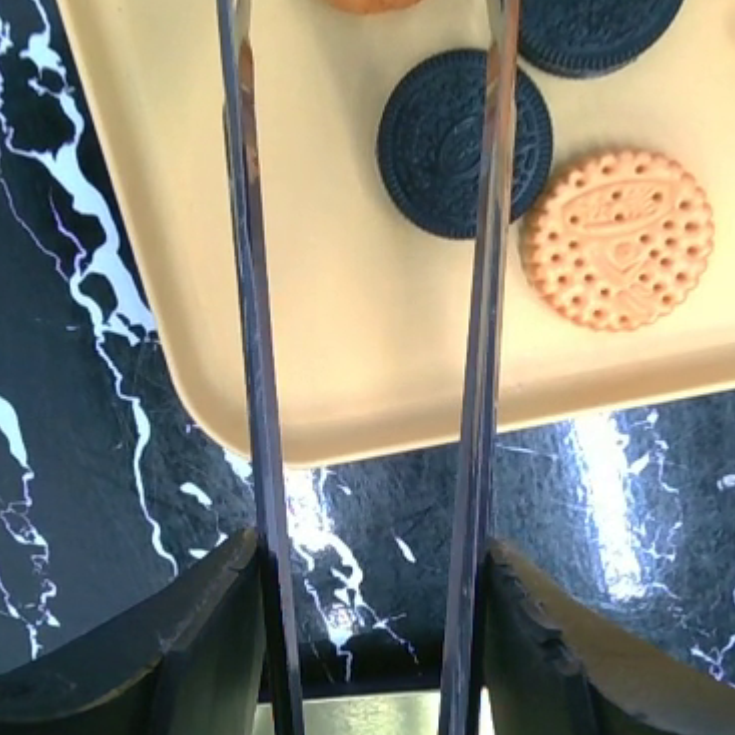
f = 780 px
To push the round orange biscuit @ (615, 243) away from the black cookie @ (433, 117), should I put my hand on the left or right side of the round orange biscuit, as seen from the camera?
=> left
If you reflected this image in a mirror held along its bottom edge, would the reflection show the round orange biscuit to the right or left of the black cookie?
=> right
